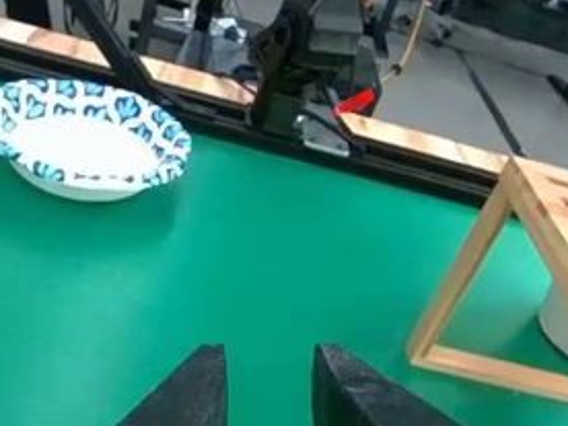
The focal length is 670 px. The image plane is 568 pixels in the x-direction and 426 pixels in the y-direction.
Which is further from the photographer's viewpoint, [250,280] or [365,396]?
[250,280]

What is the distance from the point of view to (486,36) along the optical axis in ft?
16.015

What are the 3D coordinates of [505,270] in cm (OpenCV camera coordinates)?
(21.0, 5.7, 66.0)

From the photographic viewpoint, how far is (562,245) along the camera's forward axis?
0.348 m

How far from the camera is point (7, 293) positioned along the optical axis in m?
0.428

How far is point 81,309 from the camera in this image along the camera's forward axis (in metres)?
0.437

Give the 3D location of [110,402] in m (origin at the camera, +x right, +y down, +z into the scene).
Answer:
(-0.102, 0.111, 0.378)

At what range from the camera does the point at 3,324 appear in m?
0.404

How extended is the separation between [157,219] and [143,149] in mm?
83

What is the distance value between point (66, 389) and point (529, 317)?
407 millimetres

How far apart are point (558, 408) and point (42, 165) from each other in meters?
0.427

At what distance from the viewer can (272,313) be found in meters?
0.495

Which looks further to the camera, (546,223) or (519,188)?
(519,188)

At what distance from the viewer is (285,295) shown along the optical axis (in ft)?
1.706

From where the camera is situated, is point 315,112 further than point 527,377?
Yes

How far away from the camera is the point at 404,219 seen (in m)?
0.689

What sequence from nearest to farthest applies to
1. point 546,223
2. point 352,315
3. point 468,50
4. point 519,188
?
point 546,223 → point 519,188 → point 352,315 → point 468,50

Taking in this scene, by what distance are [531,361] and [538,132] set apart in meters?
3.364

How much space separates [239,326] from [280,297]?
0.178 feet

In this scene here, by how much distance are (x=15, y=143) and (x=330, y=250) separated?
0.285 meters

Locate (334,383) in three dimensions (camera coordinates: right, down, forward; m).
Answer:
(0.007, 0.024, 0.092)

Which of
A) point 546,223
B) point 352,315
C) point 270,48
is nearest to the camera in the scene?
point 546,223

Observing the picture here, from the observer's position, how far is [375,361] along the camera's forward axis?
0.485 m
